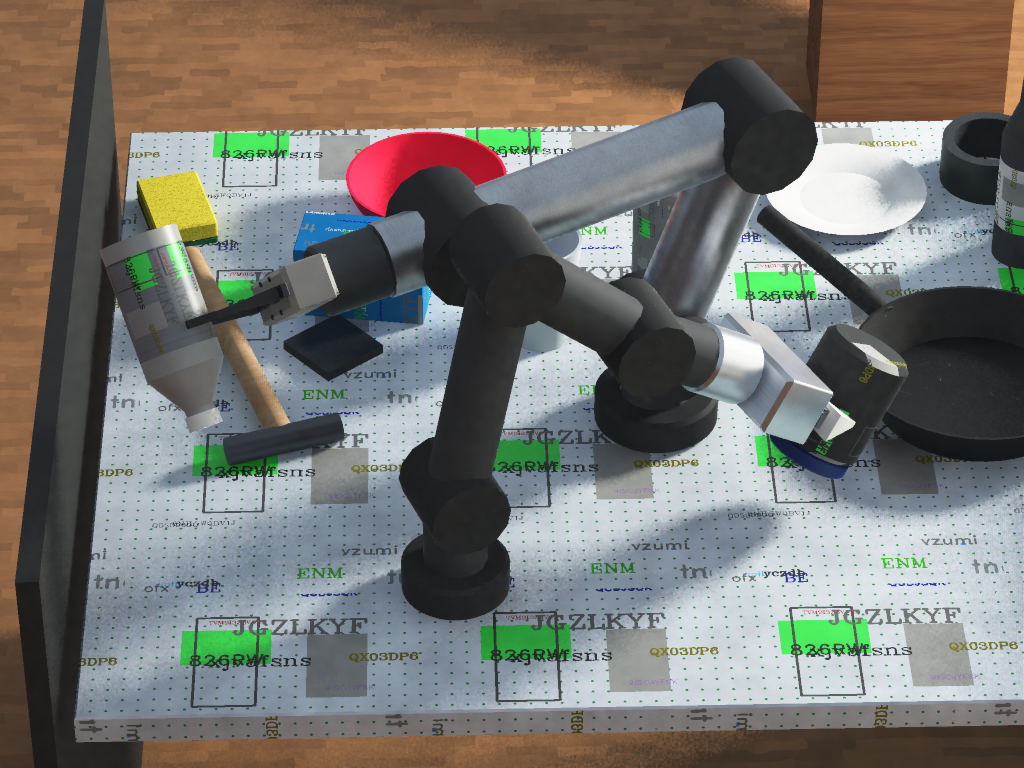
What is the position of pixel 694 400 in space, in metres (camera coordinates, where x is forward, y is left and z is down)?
(3.514, -0.170, 0.015)

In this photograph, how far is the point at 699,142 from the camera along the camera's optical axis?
3.345m

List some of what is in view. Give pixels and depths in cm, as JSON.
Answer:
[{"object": "jar", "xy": [856, 393], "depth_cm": 336.3}, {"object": "bottle", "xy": [161, 317], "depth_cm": 319.8}]

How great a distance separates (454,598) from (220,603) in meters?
0.212

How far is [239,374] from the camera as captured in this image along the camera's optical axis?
3.572 m

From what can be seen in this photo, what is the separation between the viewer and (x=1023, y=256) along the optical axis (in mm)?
3731

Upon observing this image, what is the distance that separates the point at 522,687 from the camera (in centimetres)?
325.0

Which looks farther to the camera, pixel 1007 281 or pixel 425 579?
pixel 1007 281

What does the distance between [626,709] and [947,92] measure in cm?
208.1

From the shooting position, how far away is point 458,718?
3.231m

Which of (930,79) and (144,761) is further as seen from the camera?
(930,79)

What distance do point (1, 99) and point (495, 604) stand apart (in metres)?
2.103

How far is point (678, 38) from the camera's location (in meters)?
5.345

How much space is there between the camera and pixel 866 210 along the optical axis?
12.511ft

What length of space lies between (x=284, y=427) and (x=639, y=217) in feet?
1.363

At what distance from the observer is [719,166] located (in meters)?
3.361

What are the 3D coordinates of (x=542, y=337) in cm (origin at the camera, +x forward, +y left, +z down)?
(361.8, -2.9, -4.5)
